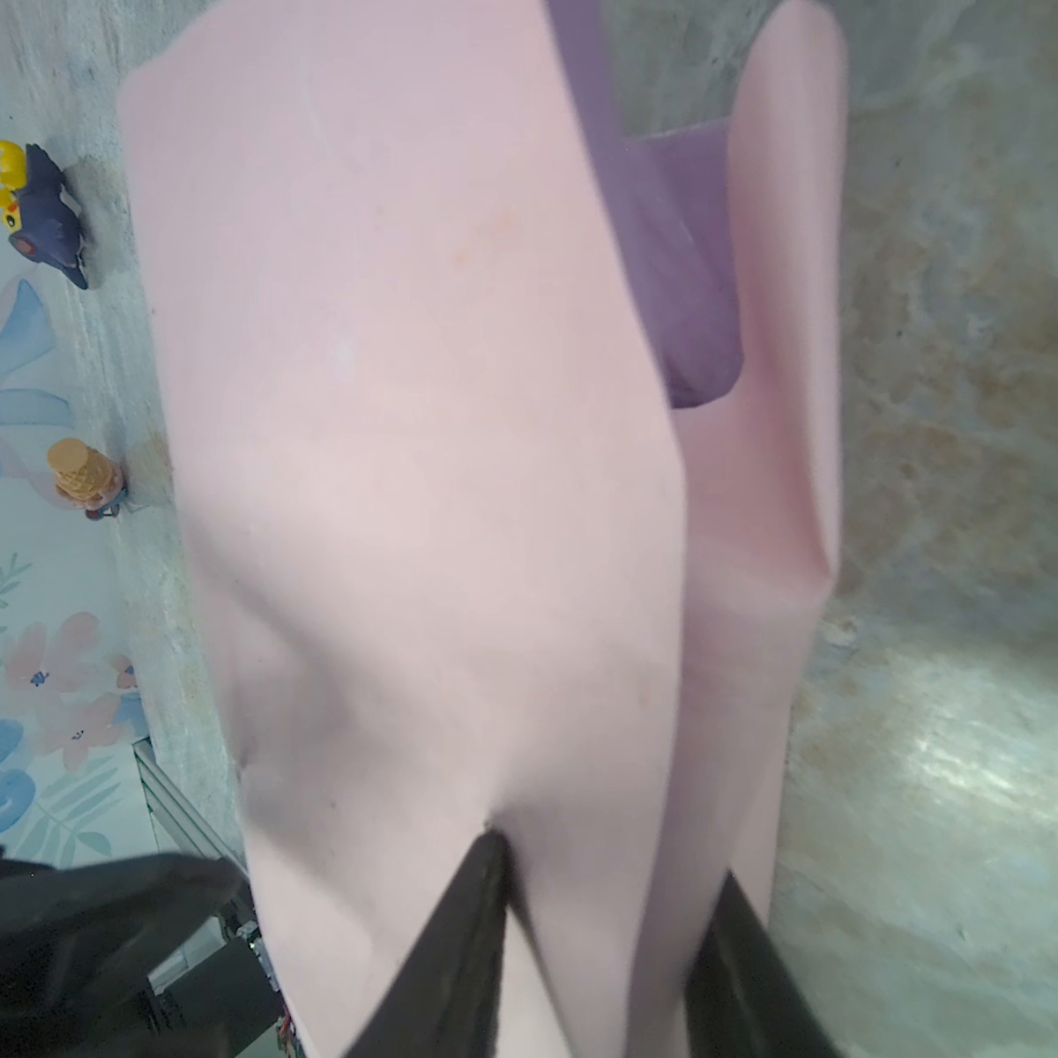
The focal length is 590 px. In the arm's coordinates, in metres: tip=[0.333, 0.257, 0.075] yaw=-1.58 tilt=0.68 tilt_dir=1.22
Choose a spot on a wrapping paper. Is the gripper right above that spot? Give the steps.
Wrapping paper: pixel (399, 497)
Going straight down, the gripper lands at: (604, 867)
Offset right in the image ~ -0.020 m
Offset up in the image ~ 0.057 m
Image right, in the arm's axes = (cos(yaw), sin(yaw)) = (cos(-1.58), sin(-1.58)) = (-0.009, -1.000)
Image up, in the arm's axes = (-sin(yaw), cos(yaw)) = (1.000, -0.009)
Move = offset right * image right + offset up * image up = -0.020 * (-0.009, -1.000) + 0.057 * (1.000, -0.009) = (0.057, 0.019) m
Target = tip + move = (0.333, 0.257) + (0.057, 0.019) = (0.390, 0.276) m
Length of the move = sqrt(0.057**2 + 0.019**2) = 0.060 m
Lined up (within 0.02 m)? 0.060 >= 0.02, so no
